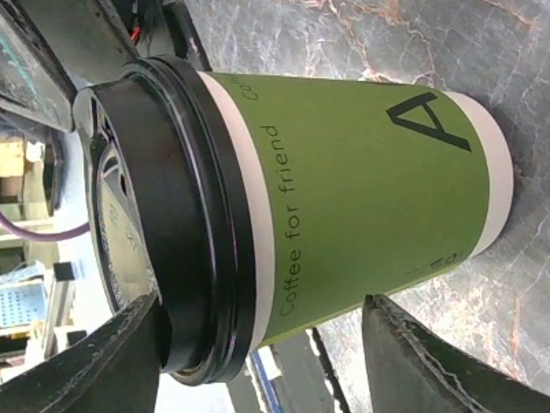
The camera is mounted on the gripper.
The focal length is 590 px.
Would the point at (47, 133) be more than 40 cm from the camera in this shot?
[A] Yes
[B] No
[A]
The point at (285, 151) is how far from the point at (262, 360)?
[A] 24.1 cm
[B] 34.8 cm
[A]
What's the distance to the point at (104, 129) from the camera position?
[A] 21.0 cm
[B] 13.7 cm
[B]
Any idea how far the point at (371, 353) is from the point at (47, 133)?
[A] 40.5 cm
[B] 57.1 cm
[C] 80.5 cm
[C]
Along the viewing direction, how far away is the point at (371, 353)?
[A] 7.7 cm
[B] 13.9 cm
[B]
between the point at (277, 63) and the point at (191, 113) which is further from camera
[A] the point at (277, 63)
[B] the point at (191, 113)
[A]
